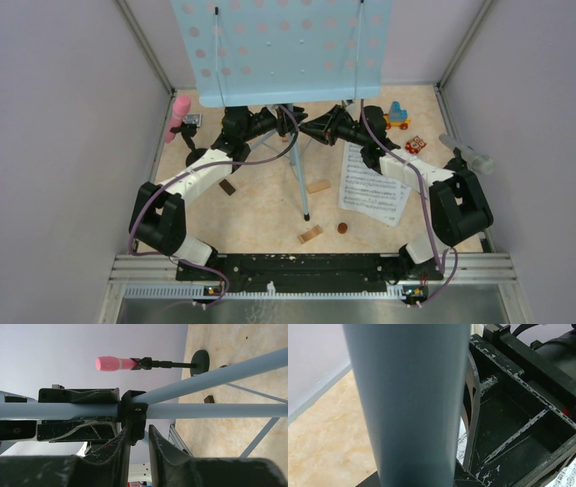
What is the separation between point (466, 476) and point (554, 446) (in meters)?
0.075

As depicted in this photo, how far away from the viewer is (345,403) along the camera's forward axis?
1.930 ft

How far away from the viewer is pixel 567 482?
0.455 meters

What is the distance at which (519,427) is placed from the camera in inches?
6.39

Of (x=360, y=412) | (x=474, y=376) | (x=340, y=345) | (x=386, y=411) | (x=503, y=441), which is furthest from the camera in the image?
(x=340, y=345)

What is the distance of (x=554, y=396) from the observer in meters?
0.168

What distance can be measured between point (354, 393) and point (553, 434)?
0.515 m

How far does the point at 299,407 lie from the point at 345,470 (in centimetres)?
20.5

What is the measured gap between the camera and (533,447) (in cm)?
15.4

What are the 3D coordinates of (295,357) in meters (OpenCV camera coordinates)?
(-0.277, -0.097, 0.560)

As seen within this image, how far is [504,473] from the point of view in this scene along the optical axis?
14.9 cm

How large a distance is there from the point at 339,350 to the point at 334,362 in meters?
0.032

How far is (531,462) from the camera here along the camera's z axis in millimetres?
150

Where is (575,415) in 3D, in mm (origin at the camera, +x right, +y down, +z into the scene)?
(79, 6, 156)

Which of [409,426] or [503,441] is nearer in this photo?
[409,426]

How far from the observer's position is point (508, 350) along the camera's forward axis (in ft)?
0.617

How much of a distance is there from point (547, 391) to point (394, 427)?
139 mm

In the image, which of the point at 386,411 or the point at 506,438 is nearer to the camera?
the point at 386,411

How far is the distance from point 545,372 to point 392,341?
147mm

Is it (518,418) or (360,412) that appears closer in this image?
(518,418)

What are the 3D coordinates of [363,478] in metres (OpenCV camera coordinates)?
(-0.115, 0.121, 0.460)

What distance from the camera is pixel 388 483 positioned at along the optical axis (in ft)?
0.223

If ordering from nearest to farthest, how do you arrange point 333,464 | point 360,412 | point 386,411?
point 386,411 → point 333,464 → point 360,412
